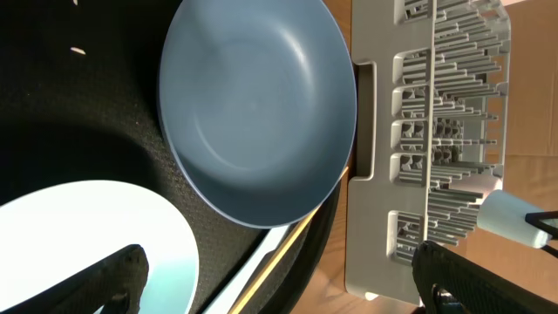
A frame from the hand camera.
Q: Along the tool's pointing axis, how far past the tip is the wooden chopstick in centimetres? Return JSON.
A: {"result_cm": 10.6}
Q: to reach the wooden chopstick do the jaws go right? Return JSON.
A: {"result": false}
